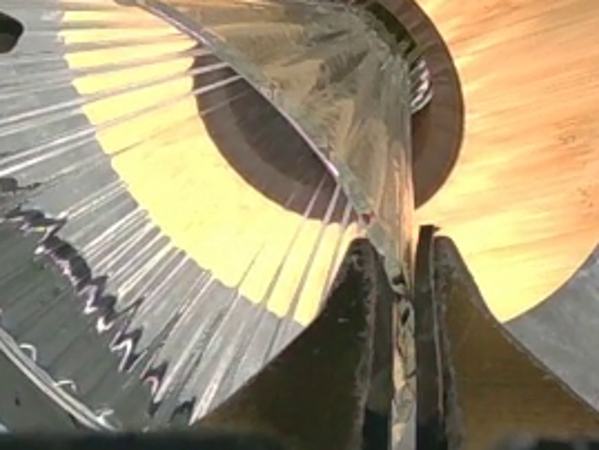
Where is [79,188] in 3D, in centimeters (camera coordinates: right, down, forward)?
(-4.1, -0.7, 18.7)

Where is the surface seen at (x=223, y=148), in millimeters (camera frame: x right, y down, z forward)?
(-15, -16, 198)

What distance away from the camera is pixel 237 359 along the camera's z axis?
0.646 feet

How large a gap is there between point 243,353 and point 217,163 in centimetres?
3.8

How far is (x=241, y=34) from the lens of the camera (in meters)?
0.133

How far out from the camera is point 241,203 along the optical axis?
0.201 metres

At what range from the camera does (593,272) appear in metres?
0.293

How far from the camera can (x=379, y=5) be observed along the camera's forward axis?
0.566ft

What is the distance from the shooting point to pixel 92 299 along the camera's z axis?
191 millimetres

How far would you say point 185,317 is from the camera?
0.198 meters

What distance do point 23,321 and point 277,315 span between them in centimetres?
4.8

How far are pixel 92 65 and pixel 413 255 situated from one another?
0.077m

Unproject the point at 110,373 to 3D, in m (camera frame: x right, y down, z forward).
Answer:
(-0.035, 0.027, 0.190)

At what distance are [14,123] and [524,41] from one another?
8.9 centimetres

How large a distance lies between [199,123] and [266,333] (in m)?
0.044

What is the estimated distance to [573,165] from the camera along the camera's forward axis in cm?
16.9

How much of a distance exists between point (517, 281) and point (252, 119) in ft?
0.205

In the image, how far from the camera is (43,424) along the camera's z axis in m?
0.465
